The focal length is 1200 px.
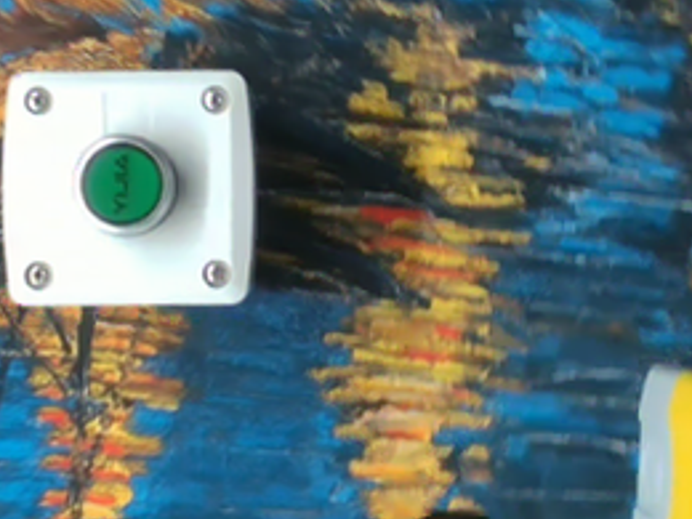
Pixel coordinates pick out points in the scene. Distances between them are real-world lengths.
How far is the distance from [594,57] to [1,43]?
8.38 inches

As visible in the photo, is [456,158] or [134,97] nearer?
[134,97]

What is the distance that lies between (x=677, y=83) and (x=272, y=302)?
6.52 inches

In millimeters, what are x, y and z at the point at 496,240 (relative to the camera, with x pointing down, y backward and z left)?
(-7, -433, -54)

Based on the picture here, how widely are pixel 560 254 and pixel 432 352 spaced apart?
5.8cm

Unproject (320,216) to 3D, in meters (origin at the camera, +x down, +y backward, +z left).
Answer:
(-0.015, -0.429, 0.009)

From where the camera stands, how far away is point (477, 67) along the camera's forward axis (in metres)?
0.432

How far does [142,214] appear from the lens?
1.122 feet

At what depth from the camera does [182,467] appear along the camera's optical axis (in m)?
0.427

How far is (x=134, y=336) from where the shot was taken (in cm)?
42.5

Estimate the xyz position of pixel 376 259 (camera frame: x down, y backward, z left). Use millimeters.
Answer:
(0, -430, -11)

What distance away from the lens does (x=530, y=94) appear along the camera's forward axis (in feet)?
1.421

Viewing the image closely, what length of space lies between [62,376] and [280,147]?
0.367ft

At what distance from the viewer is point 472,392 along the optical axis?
0.433 metres

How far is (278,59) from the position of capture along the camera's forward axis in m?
0.428

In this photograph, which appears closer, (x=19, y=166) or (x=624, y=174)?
(x=19, y=166)

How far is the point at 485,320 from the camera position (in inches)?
17.04

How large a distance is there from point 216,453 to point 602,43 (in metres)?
0.202

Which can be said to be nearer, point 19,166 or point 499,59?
point 19,166

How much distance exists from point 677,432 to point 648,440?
0.033 metres

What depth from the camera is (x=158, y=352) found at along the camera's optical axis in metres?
0.426
